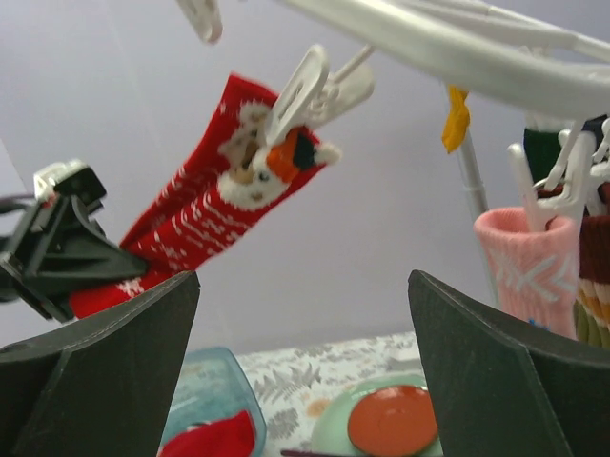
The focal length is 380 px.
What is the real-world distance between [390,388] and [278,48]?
22.45 inches

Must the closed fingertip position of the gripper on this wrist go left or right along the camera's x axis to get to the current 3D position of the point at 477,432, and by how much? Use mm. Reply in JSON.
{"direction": "right", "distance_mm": 43}

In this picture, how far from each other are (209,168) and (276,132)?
0.174ft

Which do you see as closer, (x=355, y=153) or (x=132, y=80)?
(x=355, y=153)

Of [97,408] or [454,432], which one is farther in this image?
[454,432]

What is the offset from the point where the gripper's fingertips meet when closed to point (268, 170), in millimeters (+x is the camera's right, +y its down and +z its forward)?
(-17, -50, 36)

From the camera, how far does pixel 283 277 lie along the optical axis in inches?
29.95

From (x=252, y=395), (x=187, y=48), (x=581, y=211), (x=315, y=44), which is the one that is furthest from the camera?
(x=187, y=48)

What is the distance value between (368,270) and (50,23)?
2.598 ft

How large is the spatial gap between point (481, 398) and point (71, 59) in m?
0.918

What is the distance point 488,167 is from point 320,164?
1.692 ft

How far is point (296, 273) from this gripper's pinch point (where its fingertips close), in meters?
0.604

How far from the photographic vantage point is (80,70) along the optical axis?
29.39 inches

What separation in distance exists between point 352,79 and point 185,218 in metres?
0.131

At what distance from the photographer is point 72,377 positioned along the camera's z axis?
7.0cm

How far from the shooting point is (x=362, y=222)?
2.246ft

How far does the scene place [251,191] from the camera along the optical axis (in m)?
0.198

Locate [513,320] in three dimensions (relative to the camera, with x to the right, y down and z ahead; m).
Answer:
(0.052, 0.022, 0.094)

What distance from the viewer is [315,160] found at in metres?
0.182

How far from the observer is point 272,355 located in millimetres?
766

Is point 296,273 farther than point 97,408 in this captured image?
Yes

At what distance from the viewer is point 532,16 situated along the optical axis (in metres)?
0.530

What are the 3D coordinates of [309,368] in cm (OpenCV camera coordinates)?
(0.7, 24.7, 67.8)

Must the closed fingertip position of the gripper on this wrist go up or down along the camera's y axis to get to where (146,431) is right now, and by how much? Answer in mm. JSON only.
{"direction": "down", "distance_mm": 36}

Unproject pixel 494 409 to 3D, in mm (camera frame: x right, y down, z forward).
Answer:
(41, 39, 81)

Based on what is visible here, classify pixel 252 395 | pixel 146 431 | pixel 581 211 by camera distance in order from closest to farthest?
1. pixel 146 431
2. pixel 581 211
3. pixel 252 395

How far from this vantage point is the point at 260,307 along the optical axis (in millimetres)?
798
